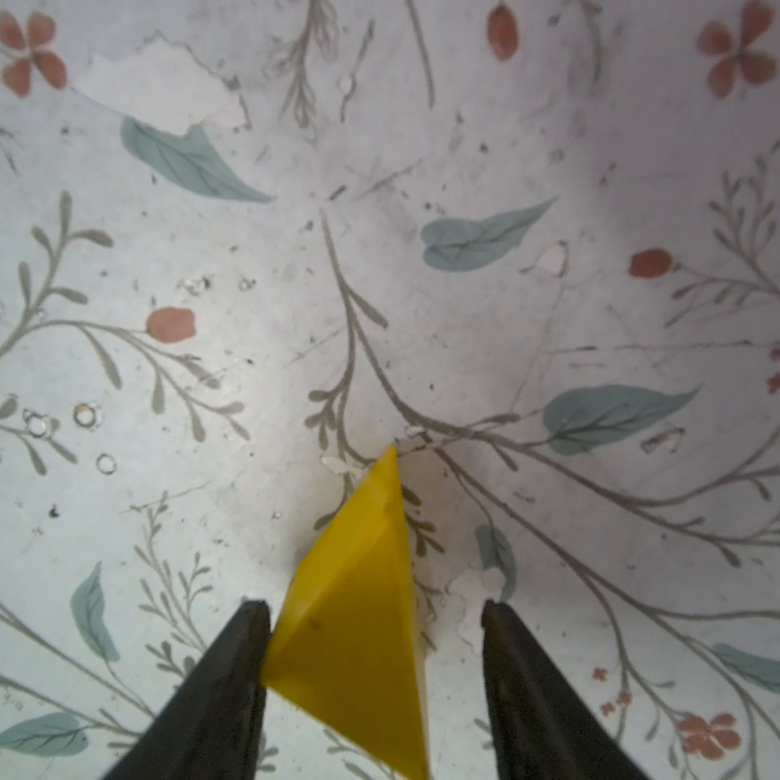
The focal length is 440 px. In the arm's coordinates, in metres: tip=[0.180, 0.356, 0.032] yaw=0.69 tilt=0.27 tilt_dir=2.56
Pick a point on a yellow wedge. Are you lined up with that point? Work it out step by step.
Yellow wedge: pixel (350, 628)
Where the gripper would land: (371, 630)
Gap right in the picture ≈ -0.003 m
Gap up in the picture ≈ 0.014 m
Picture right, in the arm's axes = (cos(yaw), sin(yaw)) = (cos(0.69), sin(0.69)) = (0.771, 0.637)
Picture up, in the arm's axes = (-sin(yaw), cos(yaw)) = (-0.637, 0.771)
Move = gap right * picture right + gap up * picture up = -0.003 * (0.771, 0.637) + 0.014 * (-0.637, 0.771) = (-0.011, 0.009) m
Goal = tip + move = (0.180, 0.356) + (-0.011, 0.009) = (0.169, 0.365) m
Distance to move = sqrt((-0.011)^2 + 0.009^2) = 0.014 m
Lined up (within 0.02 m)? 0.014 < 0.02, so yes
